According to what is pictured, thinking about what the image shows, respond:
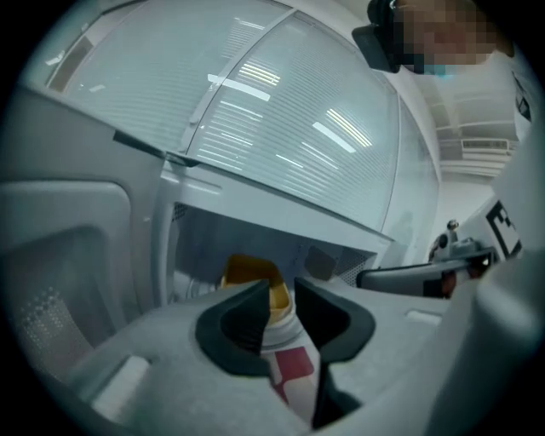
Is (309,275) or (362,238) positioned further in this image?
(309,275)

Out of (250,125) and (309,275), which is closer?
(309,275)

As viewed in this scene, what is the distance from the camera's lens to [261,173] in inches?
17.05

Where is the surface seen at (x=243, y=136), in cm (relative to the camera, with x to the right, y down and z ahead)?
(-10.9, -27.7, 39.1)

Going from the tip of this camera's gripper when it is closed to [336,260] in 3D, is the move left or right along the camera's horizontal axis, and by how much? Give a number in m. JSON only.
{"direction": "right", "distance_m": 0.133}

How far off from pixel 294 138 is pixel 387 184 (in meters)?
0.741

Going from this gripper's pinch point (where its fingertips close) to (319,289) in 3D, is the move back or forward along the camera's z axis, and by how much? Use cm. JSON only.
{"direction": "back", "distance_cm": 3.3}

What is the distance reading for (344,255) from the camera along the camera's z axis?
10.19 inches

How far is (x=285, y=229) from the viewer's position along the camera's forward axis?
0.385ft

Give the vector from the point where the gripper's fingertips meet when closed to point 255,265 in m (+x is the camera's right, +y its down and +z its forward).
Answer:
(-0.060, 0.067, 0.196)

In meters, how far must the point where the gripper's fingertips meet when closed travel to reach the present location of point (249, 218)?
0.060

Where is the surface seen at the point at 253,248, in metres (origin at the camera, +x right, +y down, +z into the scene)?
(-0.070, 0.097, 0.390)

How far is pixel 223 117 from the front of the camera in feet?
1.166

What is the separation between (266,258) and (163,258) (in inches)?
13.52

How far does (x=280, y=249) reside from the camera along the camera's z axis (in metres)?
0.418

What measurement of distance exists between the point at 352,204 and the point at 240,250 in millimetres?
574

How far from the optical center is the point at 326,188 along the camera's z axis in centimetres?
53.3

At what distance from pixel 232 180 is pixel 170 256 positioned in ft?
0.305

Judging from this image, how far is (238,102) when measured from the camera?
35.9 centimetres

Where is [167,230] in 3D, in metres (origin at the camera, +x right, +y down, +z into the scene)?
(-0.085, 0.010, 0.083)

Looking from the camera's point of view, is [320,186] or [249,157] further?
[320,186]

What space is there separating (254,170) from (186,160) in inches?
14.37

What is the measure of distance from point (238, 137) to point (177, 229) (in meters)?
0.401

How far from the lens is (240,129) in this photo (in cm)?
38.3

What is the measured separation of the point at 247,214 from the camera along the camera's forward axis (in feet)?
0.338

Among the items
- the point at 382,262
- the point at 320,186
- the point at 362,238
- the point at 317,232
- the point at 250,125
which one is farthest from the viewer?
the point at 320,186

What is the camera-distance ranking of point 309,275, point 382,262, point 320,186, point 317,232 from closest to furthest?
point 317,232, point 382,262, point 309,275, point 320,186
